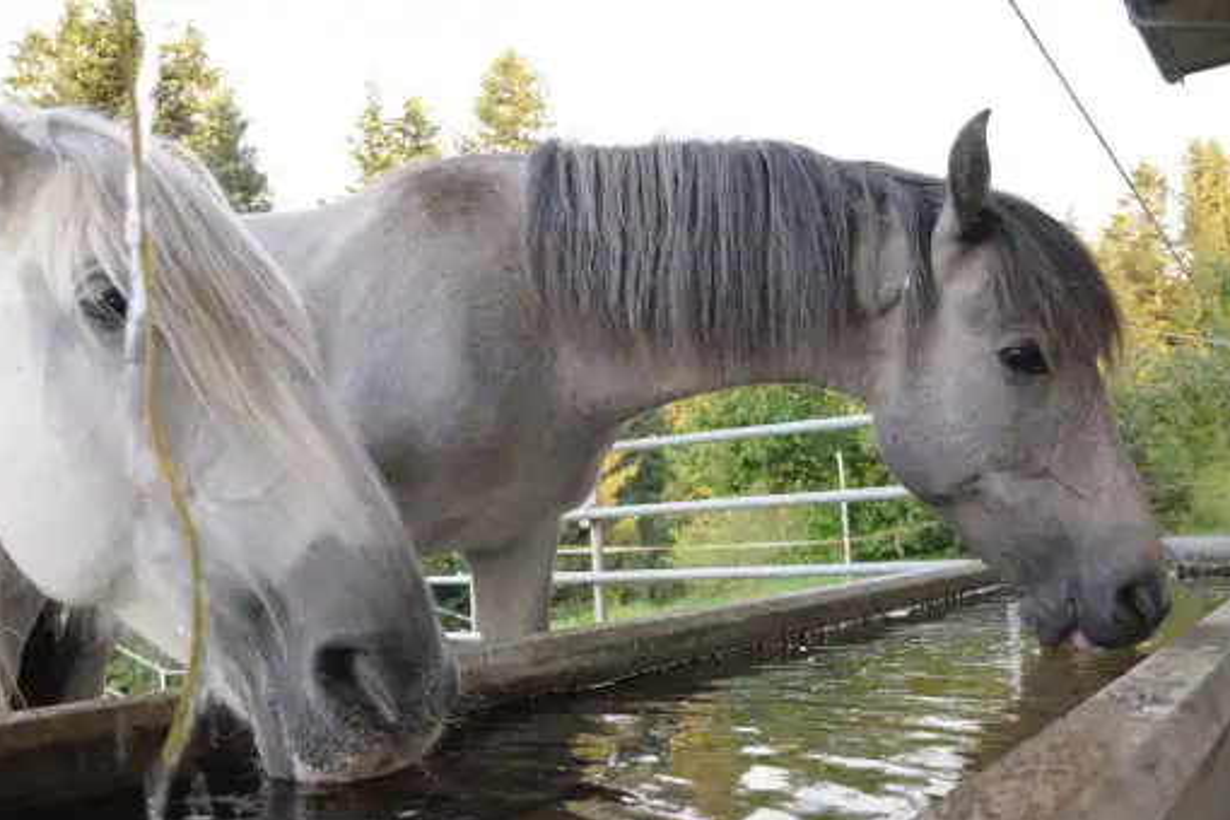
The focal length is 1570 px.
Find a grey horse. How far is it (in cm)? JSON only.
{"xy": [710, 305], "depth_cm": 224.5}
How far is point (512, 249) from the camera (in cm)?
224.8
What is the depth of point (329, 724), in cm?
134.7
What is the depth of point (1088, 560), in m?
2.15
